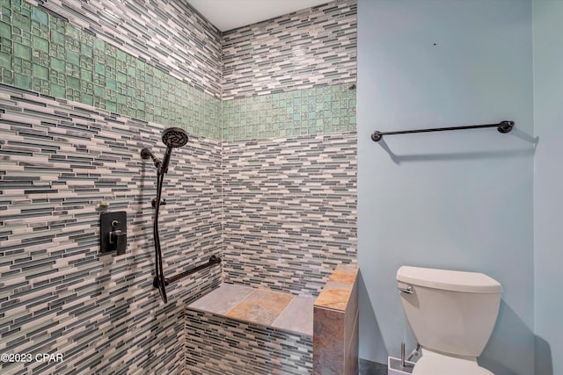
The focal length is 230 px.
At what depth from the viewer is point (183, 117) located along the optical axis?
4.91 ft

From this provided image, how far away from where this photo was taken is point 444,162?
1.31 metres

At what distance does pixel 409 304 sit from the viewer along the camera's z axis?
3.96 feet

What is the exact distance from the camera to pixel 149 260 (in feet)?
4.13

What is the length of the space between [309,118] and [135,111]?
1.03 metres

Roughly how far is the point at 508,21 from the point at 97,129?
2.08m

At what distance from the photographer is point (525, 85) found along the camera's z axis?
1.18 metres

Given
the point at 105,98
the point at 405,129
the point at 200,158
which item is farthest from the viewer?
the point at 200,158

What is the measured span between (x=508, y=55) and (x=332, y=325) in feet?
5.25

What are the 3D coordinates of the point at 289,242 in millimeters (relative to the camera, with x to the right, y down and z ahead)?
(59, 393, 1651)

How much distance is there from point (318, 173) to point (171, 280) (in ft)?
3.62

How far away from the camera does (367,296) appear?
4.72ft

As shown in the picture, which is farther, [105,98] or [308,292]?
[308,292]

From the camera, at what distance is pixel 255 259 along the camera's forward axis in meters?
1.74

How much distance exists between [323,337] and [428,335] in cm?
61

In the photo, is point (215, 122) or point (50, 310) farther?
point (215, 122)

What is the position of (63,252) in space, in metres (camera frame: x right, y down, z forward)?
(-0.85, 0.25, 0.91)

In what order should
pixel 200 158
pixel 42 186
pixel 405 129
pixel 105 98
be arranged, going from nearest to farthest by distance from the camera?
pixel 42 186, pixel 105 98, pixel 405 129, pixel 200 158

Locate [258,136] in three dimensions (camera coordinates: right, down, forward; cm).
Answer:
(-17, -38, 173)

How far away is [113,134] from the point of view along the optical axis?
3.57ft

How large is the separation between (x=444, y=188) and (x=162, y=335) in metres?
1.80

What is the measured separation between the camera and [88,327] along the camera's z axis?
99cm
